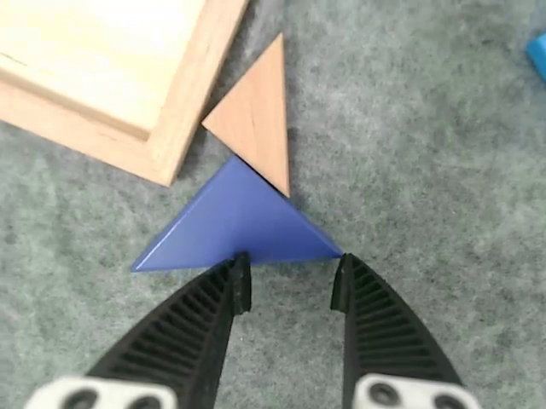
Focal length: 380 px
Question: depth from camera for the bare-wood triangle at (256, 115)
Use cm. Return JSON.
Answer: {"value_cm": 11.2}

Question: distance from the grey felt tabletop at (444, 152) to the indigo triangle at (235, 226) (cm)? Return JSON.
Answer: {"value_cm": 7.4}

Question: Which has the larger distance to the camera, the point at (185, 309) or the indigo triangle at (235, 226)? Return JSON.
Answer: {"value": "indigo triangle at (235, 226)"}

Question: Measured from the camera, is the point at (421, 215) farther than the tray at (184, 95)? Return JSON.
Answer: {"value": true}

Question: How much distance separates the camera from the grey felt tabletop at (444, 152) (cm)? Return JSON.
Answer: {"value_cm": 12.9}

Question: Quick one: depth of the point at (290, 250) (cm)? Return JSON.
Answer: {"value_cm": 12.0}

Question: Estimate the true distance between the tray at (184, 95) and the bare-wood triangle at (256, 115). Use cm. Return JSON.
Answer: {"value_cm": 2.2}

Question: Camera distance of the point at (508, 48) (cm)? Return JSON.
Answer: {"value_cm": 12.7}

